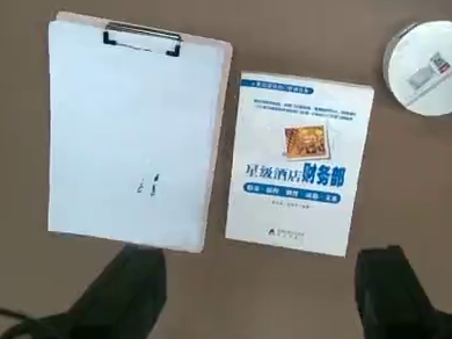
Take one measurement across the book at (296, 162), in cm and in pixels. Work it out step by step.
True size ≈ 16.9 cm
Endpoints: (234, 154), (359, 172)
Size in pixels = √((359 - 234)² + (172 - 154)²) = 126 px
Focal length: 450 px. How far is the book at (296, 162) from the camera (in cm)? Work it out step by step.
Distance = focal length × true size / size in pixels = 450 × 16.9 / 126 = 60.4 cm
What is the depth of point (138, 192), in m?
0.625
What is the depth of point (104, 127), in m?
0.596
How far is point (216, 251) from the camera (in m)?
0.656
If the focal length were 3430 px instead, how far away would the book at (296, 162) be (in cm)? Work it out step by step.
Distance = focal length × true size / size in pixels = 3430 × 16.9 / 126 = 460.1 cm
